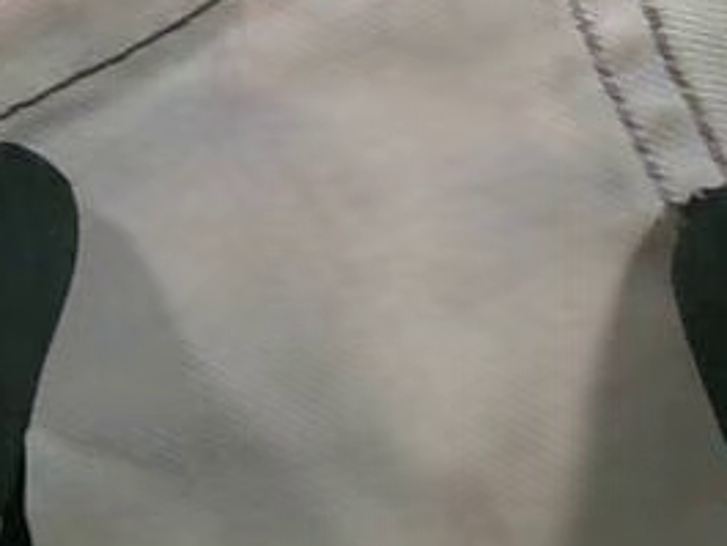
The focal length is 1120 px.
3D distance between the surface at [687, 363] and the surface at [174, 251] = 5.0 cm
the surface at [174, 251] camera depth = 10.9 cm
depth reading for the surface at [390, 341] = 11.0 cm
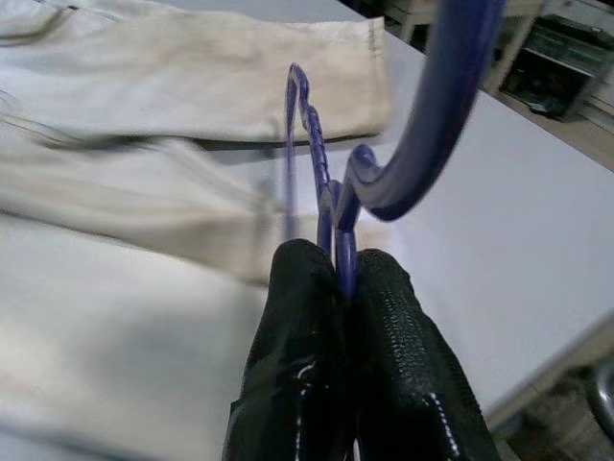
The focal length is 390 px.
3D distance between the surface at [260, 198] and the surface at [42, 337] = 14.0 cm
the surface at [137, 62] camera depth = 32.8 cm
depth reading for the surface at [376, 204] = 6.1 cm
